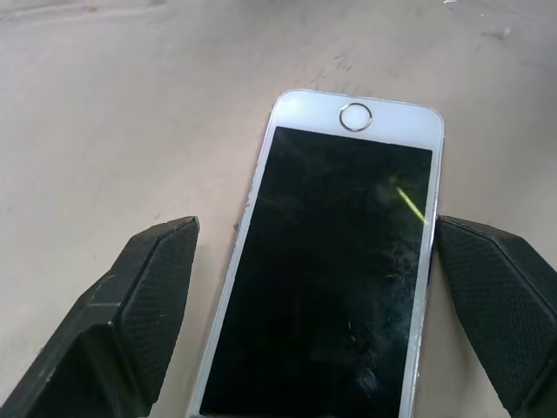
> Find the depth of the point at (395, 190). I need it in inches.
about 4.0 in
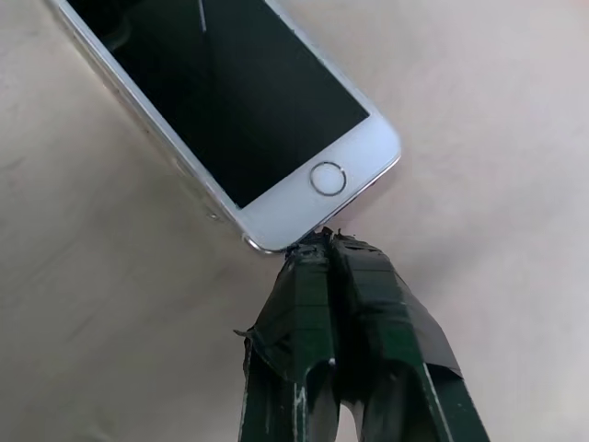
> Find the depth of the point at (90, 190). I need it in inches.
about 4.1 in
